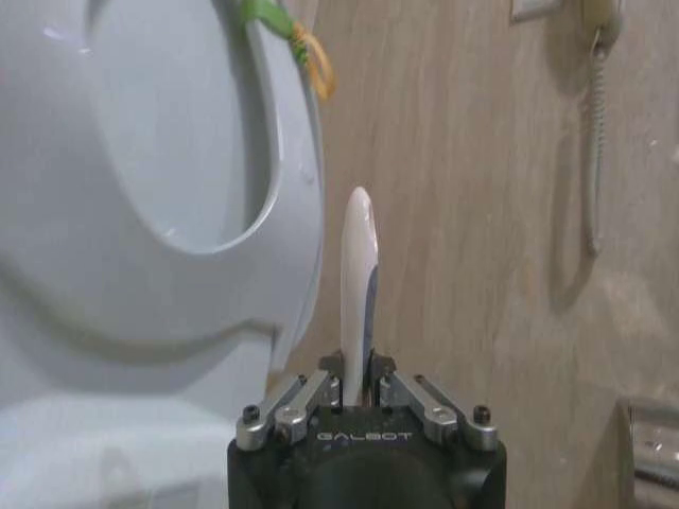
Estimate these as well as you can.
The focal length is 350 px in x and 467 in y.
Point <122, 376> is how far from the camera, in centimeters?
~32.1 cm.

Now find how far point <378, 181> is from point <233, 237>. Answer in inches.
~18.9 in.

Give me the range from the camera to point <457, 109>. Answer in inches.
~29.5 in.

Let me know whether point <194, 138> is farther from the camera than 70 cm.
No.

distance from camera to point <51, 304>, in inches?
~10.2 in.

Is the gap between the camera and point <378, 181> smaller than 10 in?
No.

